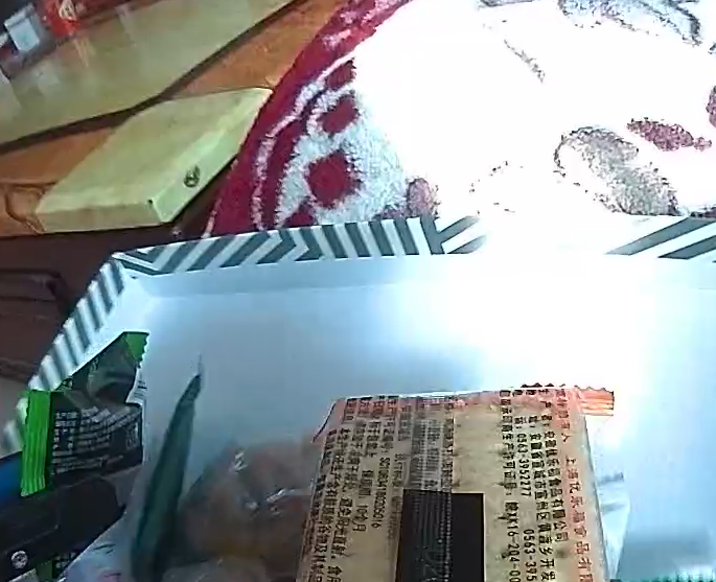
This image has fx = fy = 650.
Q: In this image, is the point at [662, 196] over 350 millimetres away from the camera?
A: no
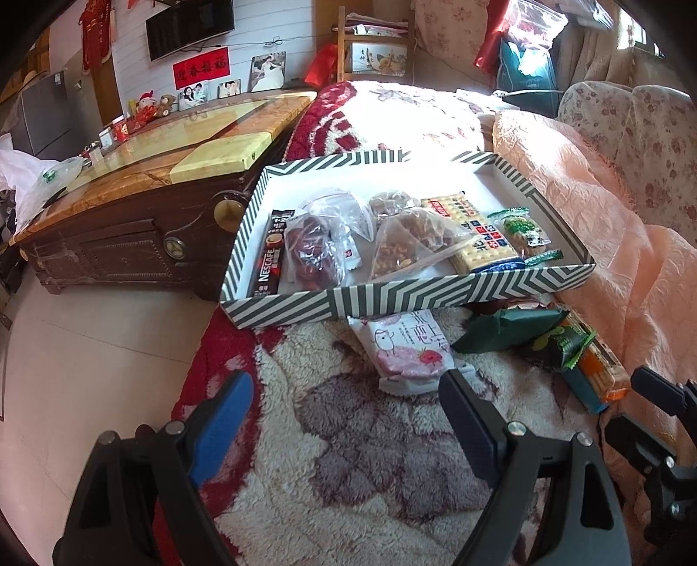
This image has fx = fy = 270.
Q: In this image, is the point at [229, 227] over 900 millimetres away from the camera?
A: no
